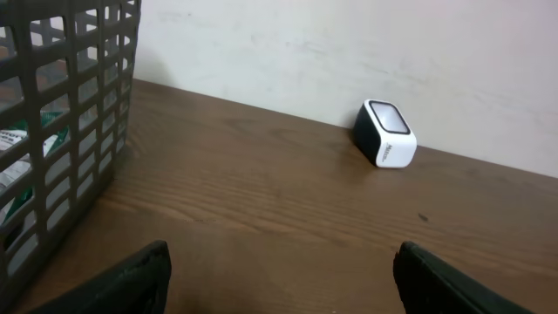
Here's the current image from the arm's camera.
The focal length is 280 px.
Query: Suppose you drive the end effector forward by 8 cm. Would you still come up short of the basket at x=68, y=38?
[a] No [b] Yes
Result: b
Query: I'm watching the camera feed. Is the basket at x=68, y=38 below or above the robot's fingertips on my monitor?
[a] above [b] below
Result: a
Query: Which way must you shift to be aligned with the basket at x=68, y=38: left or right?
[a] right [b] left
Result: b
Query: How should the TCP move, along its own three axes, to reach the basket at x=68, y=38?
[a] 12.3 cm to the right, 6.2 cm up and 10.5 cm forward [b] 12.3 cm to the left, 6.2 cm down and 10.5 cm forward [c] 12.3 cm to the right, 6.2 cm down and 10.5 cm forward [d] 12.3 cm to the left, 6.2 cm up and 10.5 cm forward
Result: d
